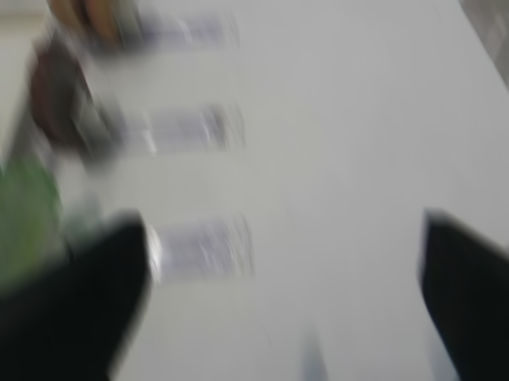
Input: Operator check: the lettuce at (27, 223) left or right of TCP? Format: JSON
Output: {"answer": "left"}
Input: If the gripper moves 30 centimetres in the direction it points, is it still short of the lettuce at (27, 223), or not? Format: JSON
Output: {"answer": false}
